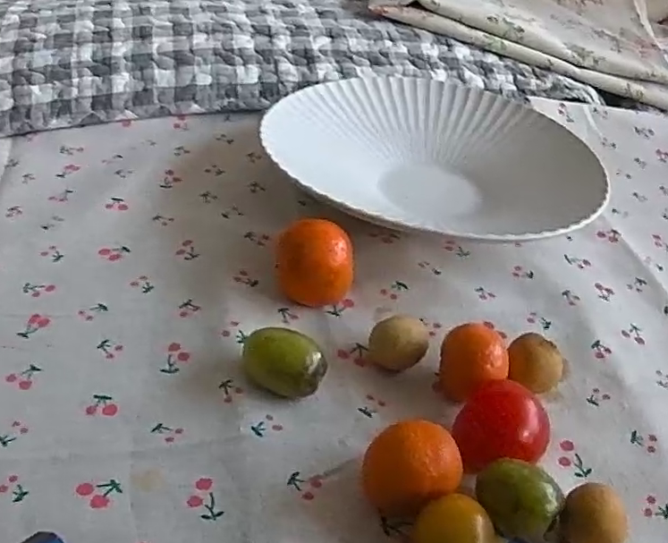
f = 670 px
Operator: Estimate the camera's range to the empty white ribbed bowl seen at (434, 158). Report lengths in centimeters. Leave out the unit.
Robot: 45.4
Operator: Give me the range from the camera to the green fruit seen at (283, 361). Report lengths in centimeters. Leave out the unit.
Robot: 27.0
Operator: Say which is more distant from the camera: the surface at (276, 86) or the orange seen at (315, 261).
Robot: surface at (276, 86)
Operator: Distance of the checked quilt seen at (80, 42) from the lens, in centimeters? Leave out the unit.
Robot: 47.9
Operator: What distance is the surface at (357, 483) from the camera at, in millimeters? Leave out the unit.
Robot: 246
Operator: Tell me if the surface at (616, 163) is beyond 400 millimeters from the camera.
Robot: yes
